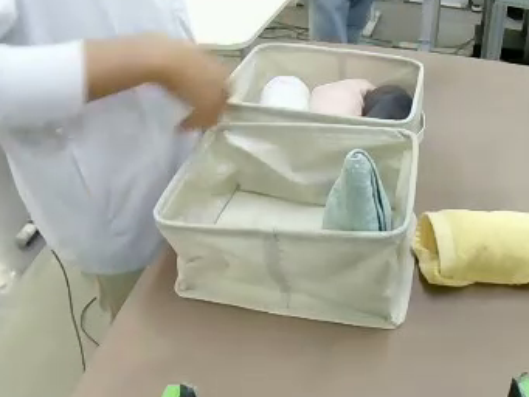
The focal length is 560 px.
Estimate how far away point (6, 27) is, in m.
0.518
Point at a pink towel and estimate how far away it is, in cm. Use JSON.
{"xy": [335, 98], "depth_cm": 88.0}
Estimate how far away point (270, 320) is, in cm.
64.0
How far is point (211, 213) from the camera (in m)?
0.752
